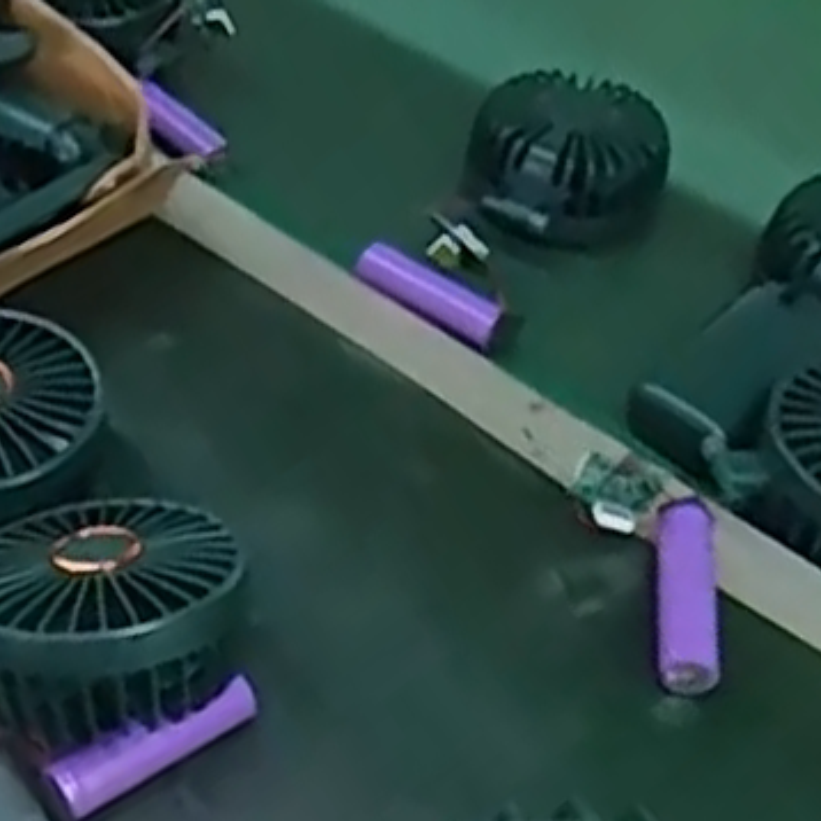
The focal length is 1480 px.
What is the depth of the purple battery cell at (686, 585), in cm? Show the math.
Edges: (685, 497), (689, 698)
True size ≈ 6.7 cm
Size in pixels = √((689 - 685)² + (698 - 497)²) = 201 px
Distance from the camera = focal length · true size / size in pixels = 1480 · 6.7 / 201 = 49.3 cm
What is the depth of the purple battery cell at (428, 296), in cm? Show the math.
Edges: (359, 255), (498, 331)
True size ≈ 6.4 cm
Size in pixels = √((498 - 359)² + (331 - 255)²) = 158 px
Distance from the camera = focal length · true size / size in pixels = 1480 · 6.4 / 158 = 59.9 cm
